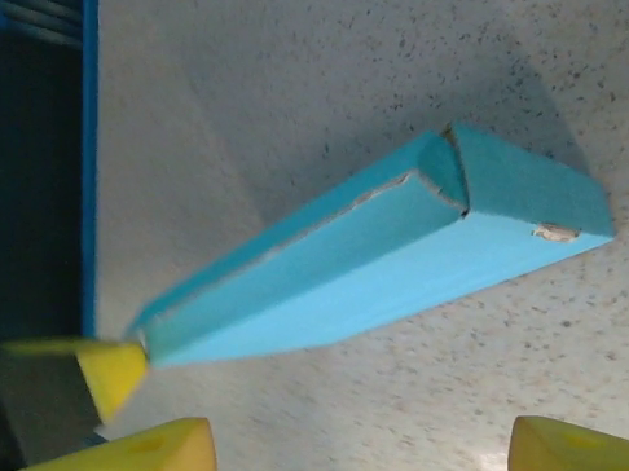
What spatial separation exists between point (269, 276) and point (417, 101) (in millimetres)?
172

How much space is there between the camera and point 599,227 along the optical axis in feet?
0.68

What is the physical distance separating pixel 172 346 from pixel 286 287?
0.302 ft

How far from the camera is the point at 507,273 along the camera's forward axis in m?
0.24

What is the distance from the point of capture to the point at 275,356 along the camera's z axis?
1.285 ft

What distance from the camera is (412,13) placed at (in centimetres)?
30.9

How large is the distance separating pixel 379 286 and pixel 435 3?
19.2 centimetres

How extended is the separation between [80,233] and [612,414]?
0.66 metres

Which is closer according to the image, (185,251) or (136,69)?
(185,251)

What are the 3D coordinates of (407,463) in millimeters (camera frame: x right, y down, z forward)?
(57, 140, 300)

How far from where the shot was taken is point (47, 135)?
2.202 ft

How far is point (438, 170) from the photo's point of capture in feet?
0.44

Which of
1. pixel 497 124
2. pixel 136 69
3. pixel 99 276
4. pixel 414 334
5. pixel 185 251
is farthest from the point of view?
pixel 99 276

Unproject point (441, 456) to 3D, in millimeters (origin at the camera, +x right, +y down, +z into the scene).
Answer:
(74, 128, 283)

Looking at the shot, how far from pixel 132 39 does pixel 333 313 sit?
476mm

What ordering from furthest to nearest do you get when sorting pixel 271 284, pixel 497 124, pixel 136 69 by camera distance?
pixel 136 69, pixel 497 124, pixel 271 284

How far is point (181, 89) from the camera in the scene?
503 millimetres

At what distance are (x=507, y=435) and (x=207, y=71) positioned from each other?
38.6cm

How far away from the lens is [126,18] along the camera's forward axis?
595 mm

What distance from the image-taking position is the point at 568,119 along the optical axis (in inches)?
9.45

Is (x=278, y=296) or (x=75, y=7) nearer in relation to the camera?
(x=278, y=296)

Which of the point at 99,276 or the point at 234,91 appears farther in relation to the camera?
the point at 99,276

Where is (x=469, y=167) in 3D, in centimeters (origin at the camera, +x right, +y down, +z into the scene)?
(4.4, -1.9, 14.0)
